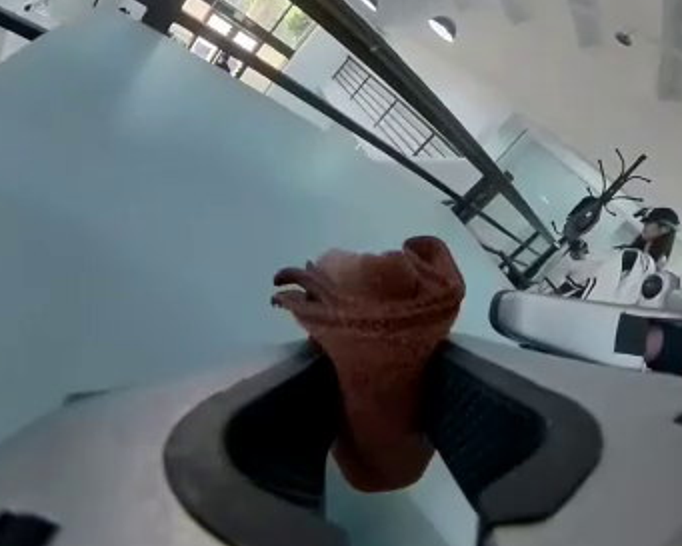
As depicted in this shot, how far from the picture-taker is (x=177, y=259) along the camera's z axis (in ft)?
0.625

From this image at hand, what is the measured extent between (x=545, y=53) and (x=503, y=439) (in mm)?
5942

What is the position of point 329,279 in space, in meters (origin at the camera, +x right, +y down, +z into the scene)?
(-0.004, 0.002, 0.100)

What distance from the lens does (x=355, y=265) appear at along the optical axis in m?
0.100

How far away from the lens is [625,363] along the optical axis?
11.0 cm

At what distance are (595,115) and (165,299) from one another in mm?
5556

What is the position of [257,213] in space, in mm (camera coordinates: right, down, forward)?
(-81, -55, 282)

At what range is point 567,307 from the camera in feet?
0.397

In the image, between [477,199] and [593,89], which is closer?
[477,199]

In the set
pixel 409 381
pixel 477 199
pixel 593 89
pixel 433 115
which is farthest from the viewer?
pixel 593 89

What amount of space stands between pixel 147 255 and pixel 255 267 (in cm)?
8.1

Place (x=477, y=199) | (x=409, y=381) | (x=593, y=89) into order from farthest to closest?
1. (x=593, y=89)
2. (x=477, y=199)
3. (x=409, y=381)

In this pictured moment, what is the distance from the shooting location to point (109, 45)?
10.06 inches

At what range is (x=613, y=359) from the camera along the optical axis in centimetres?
11.3

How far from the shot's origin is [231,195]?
0.891 ft

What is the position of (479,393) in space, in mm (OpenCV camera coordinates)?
(38, 36, 83)

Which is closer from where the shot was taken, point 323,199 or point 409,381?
point 409,381

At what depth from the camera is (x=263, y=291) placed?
8.90 inches

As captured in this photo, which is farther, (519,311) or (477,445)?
(519,311)

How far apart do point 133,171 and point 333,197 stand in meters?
0.275

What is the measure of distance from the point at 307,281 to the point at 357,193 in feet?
1.449

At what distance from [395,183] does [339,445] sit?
74.7cm

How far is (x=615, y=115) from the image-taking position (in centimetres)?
303.5
